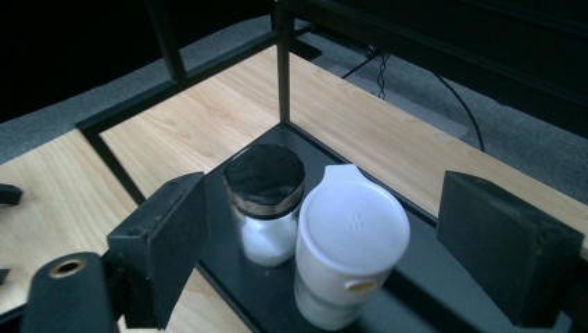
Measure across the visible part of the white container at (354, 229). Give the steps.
Actual size ≈ 5.1 cm
Edges: (299, 222), (385, 279)
Apparent size = sqrt((385 - 299)^2 + (279 - 222)^2) = 103 px
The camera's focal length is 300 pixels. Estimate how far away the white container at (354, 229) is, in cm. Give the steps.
Depth = focal length * actual size / apparent size = 300 * 5.1 / 103 = 14.9 cm
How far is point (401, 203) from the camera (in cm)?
32.2
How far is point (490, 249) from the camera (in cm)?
7.3
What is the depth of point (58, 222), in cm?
31.9
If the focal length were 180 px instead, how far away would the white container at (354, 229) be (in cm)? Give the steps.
Depth = focal length * actual size / apparent size = 180 * 5.1 / 103 = 8.9 cm
